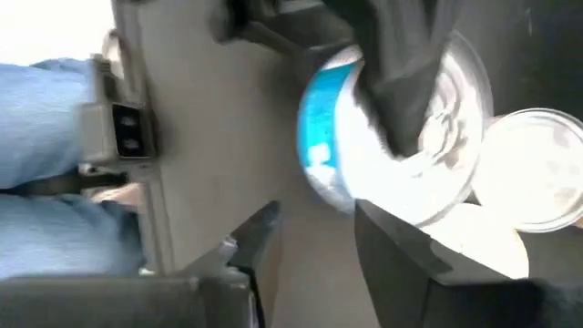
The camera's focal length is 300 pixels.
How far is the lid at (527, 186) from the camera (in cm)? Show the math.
True size ~ 8.4 cm
Opposite edges: (527, 109), (527, 230)
Apparent size = 230 - 109 = 121 px
Depth = focal length * true size / apparent size = 300 * 8.4 / 121 = 20.8 cm
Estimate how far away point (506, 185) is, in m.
0.204
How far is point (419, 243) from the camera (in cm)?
7.0
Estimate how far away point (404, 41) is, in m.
0.100
